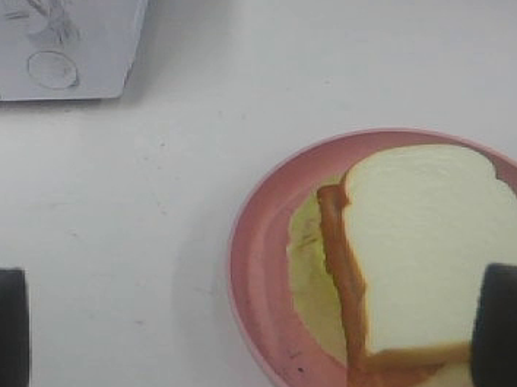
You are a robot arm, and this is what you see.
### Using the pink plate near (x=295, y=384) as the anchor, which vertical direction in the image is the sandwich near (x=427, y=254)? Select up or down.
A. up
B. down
A.

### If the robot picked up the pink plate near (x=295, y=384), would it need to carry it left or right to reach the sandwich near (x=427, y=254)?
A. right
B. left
A.

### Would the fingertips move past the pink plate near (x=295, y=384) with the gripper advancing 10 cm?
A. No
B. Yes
A.

